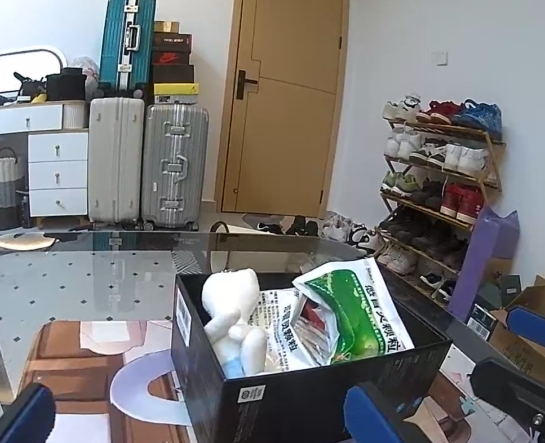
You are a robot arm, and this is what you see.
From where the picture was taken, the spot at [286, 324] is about 21cm away.
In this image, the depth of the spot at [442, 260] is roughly 152cm.
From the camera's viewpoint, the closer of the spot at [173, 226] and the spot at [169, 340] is the spot at [169, 340].
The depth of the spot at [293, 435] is 17cm.
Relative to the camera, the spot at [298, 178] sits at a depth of 272cm.
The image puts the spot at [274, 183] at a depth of 265cm.
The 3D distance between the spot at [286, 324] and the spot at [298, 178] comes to 255cm.
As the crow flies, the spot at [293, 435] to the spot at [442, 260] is 157cm.
